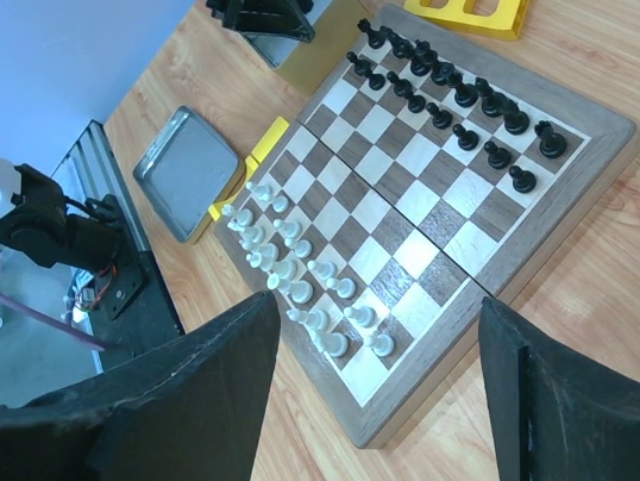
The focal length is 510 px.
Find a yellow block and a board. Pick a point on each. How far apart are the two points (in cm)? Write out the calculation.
Yellow block: at (459, 22), depth ≈ 44.5 cm
Board: at (418, 289), depth ≈ 36.9 cm
Offset across the image ≈ 23.0 cm
Depth offset = 44.5 - 36.9 = 7.6 cm
Distance = √(offset across the image² + depth offset²) = √(23.0² + 7.6²) = 24.2 cm
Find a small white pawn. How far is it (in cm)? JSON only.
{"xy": [344, 286], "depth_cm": 40.2}
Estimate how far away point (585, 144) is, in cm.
33.5
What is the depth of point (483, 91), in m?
0.36
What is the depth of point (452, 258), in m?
0.36
